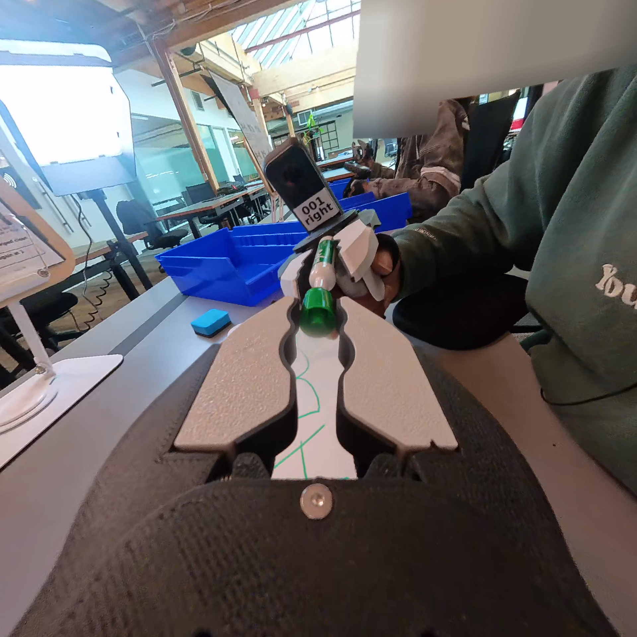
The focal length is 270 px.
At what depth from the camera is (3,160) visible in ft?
12.131

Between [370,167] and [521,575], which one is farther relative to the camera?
[370,167]

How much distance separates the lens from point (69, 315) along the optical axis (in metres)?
2.929

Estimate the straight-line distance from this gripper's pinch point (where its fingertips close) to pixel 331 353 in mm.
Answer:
199

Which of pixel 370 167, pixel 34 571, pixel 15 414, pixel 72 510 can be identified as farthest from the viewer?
pixel 370 167

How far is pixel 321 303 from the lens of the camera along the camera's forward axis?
12.8 cm

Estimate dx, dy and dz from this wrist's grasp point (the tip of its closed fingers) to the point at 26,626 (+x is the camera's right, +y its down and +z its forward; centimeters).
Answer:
(-4.3, 5.4, -10.5)

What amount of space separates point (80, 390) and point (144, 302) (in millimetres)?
329

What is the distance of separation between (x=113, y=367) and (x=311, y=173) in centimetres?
41.4

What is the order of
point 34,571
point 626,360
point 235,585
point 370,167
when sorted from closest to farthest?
point 235,585 → point 626,360 → point 34,571 → point 370,167

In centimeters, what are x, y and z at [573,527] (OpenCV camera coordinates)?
(14.7, 12.1, 15.5)

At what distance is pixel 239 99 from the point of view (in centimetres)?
111.9

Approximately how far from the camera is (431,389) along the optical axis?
0.078m

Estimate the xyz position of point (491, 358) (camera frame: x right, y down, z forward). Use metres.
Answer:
(0.178, 0.041, 0.274)

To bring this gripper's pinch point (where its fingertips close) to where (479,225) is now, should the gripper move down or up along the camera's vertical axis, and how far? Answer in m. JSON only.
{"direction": "up", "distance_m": 0.114}

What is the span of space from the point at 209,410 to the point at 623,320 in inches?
9.71

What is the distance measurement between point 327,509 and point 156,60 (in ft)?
21.382

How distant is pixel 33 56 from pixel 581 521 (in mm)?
880

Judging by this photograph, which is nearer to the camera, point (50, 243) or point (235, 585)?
point (235, 585)

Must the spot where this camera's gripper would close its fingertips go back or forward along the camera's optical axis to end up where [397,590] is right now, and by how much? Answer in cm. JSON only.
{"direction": "back", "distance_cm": 10.5}

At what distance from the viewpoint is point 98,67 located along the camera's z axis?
50.1 centimetres

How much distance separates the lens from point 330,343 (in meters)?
0.352

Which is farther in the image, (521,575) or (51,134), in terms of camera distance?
(51,134)

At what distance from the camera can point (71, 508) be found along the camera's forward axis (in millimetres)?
234

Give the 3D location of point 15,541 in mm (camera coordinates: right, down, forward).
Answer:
(-248, 183, 219)

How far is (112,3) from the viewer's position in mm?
3355

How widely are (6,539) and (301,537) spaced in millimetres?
344
